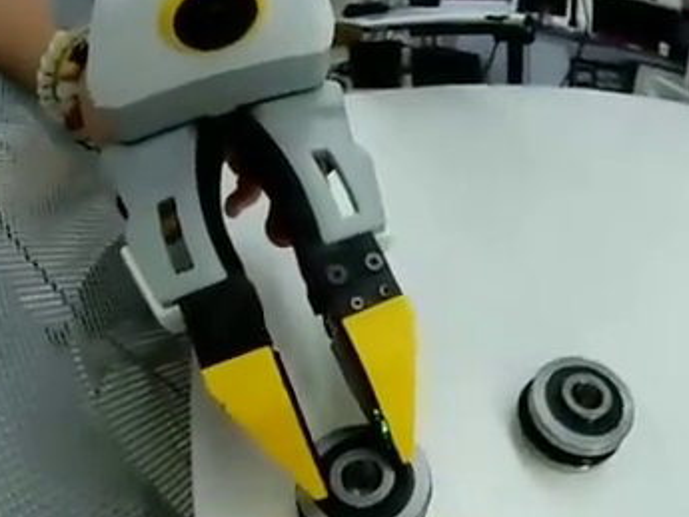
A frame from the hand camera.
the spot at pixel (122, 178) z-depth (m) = 0.12
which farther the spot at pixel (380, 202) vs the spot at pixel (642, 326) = spot at pixel (642, 326)
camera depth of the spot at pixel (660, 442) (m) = 0.12
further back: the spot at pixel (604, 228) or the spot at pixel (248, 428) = spot at pixel (604, 228)
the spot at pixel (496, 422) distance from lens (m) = 0.14
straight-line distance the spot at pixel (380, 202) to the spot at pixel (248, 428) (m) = 0.08
